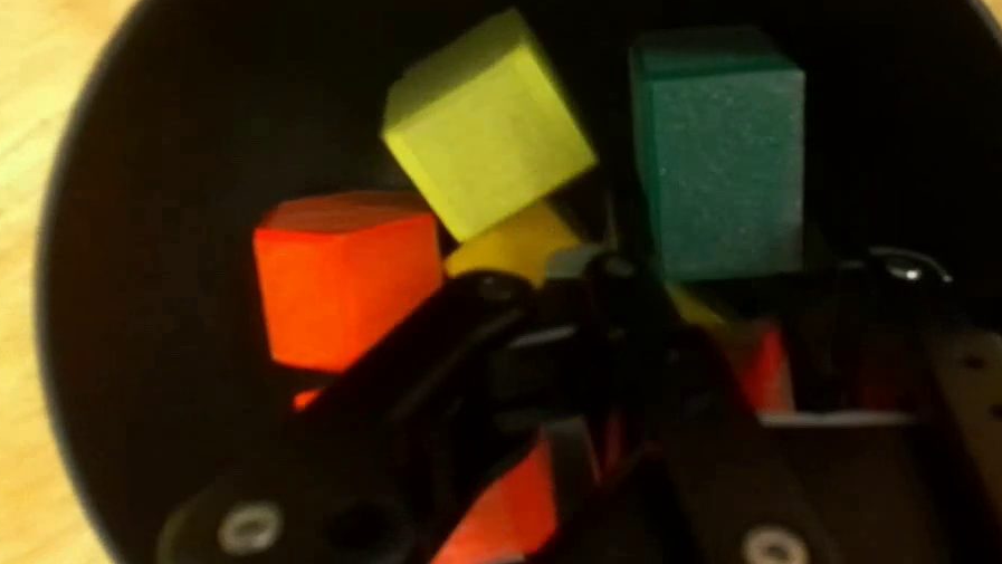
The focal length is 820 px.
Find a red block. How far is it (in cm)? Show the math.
Location: (346, 245)
Edge pixels: (262, 293), (442, 266)
Apparent size = √((442 - 262)² + (293 - 266)²) = 182 px
Physical size ≈ 3.5 cm
Distance = focal length · physical size / apparent size = 820 · 3.5 / 182 = 15.8 cm
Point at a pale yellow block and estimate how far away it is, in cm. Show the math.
Location: (480, 133)
Edge pixels: (407, 174), (557, 82)
Apparent size = √((557 - 407)² + (174 - 82)²) = 176 px
Physical size ≈ 3.4 cm
Distance = focal length · physical size / apparent size = 820 · 3.4 / 176 = 15.8 cm
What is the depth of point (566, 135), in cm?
15.8
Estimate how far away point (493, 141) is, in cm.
15.6
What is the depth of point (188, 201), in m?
0.162
